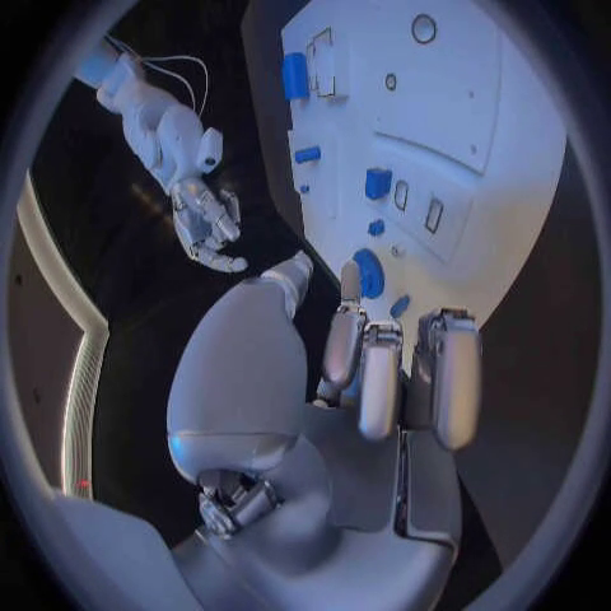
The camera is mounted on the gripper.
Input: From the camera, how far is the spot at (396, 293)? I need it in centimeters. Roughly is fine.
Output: 21 cm.
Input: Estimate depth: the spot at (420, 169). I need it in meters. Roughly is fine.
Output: 0.11 m.
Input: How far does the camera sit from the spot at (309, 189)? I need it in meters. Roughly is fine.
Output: 0.30 m.
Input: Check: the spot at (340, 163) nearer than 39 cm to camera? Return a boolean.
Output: True
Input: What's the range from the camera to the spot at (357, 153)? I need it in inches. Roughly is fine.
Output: 7 in.
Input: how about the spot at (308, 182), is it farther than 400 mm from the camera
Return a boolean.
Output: False
